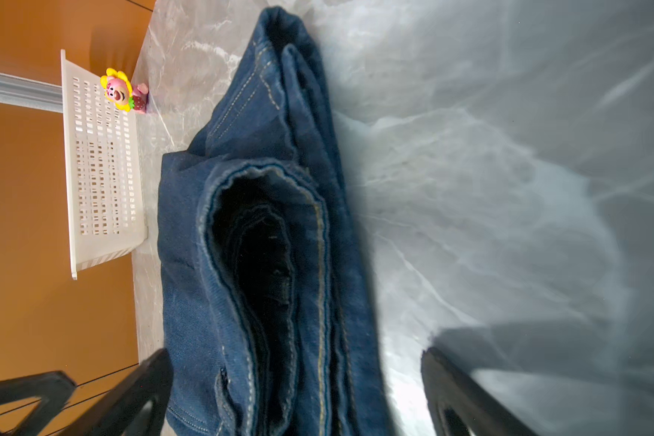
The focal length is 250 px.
Prompt: To move the white perforated basket located at (106, 214) away from the middle of the image, do I slide it left or right?
Response: Left

Prompt: If the camera pans right, does the white perforated basket located at (106, 214) leave the frame earlier or later than whatever is at the centre right now?
Response: Earlier

